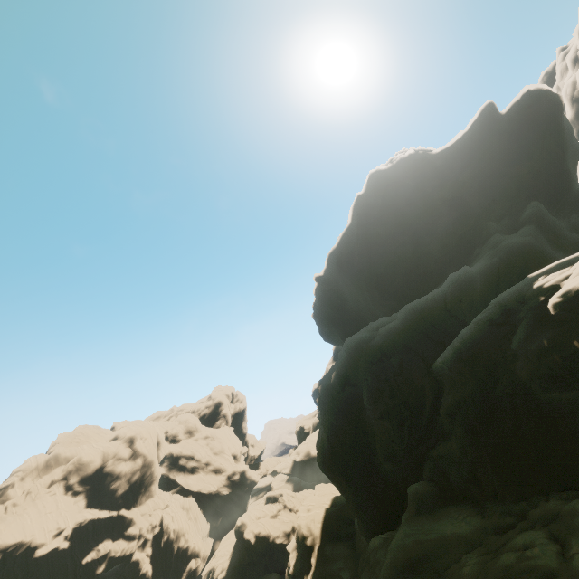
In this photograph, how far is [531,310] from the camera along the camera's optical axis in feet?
52.5

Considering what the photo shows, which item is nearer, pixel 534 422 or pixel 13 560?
pixel 534 422

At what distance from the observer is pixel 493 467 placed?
17375 millimetres

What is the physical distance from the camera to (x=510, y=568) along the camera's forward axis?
12.3 meters

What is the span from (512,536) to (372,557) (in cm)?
998

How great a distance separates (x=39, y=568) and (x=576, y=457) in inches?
3361

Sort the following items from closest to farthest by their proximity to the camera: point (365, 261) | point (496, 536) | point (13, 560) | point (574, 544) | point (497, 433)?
1. point (574, 544)
2. point (496, 536)
3. point (497, 433)
4. point (365, 261)
5. point (13, 560)

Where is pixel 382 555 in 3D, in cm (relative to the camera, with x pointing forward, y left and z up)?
(1906, -611, -1754)

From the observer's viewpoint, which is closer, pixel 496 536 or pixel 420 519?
pixel 496 536

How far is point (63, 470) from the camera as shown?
227 feet

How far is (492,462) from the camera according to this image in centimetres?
1744

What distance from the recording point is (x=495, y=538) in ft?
49.4

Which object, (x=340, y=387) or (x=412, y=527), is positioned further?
(x=340, y=387)

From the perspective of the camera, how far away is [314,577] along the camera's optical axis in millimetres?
34000

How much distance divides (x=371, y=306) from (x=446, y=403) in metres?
25.9

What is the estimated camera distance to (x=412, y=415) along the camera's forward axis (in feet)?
75.7

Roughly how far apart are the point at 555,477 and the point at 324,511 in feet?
114

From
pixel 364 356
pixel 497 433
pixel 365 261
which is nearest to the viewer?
pixel 497 433

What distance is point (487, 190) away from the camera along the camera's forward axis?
39031 mm

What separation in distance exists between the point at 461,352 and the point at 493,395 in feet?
9.71

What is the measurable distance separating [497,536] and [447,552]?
9.89ft

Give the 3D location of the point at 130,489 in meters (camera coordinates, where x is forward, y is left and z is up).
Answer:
(69.00, 37.84, -47.76)

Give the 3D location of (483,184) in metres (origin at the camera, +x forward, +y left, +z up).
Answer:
(39.09, -26.21, 14.23)
